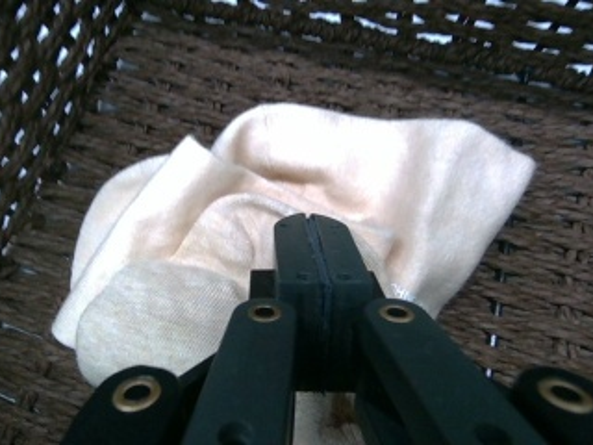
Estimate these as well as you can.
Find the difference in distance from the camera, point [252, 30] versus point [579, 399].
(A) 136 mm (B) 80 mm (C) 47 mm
A
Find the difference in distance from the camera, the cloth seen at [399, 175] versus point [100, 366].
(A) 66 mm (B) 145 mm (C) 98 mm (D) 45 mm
D
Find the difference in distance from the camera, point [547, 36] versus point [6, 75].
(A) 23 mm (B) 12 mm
A
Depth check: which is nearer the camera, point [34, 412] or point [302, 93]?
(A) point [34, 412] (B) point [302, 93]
A
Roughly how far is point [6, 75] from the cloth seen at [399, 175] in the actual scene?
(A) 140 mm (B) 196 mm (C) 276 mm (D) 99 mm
A
